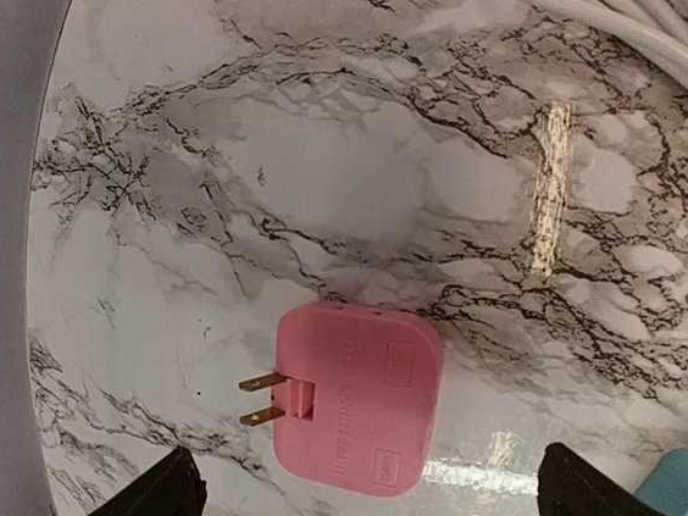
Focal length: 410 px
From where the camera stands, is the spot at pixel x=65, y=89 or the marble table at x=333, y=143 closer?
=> the marble table at x=333, y=143
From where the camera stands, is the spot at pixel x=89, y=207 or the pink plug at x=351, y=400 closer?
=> the pink plug at x=351, y=400
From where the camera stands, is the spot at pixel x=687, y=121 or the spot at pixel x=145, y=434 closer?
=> the spot at pixel x=687, y=121
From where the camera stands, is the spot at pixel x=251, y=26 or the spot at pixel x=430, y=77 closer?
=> the spot at pixel x=430, y=77
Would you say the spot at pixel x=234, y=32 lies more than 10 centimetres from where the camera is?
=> yes
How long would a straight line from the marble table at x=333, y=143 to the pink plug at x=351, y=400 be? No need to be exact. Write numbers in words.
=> nine centimetres
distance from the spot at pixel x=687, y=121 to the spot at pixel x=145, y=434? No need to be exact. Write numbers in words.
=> twenty-seven centimetres
